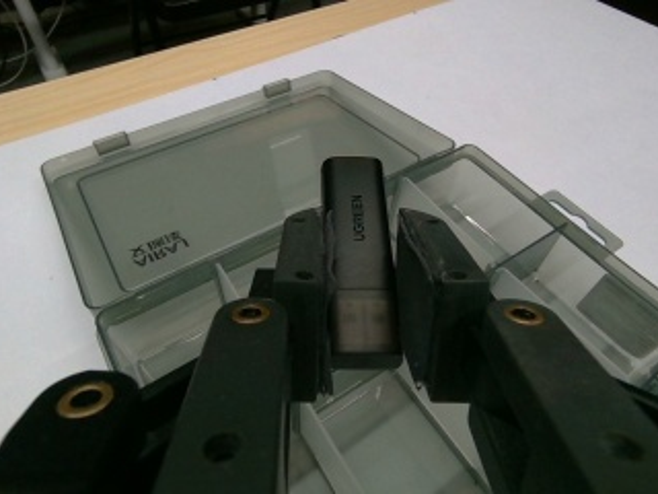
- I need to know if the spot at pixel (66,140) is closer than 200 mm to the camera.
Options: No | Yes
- No
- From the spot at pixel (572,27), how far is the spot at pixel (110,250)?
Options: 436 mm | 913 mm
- 436 mm
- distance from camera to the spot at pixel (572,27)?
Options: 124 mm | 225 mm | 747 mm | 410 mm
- 410 mm
